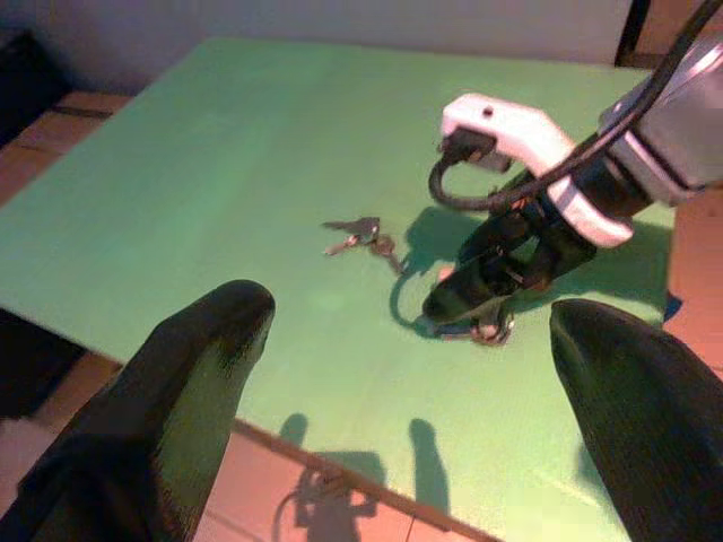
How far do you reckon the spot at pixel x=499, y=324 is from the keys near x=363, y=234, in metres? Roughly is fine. 0.13 metres.
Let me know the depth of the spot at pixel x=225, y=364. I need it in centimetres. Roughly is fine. 8 centimetres.
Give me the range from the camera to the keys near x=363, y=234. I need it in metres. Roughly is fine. 0.37 metres.
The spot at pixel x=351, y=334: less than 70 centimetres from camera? Yes.
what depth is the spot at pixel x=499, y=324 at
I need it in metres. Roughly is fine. 0.31 metres.
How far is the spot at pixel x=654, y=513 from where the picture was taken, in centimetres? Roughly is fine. 7 centimetres.
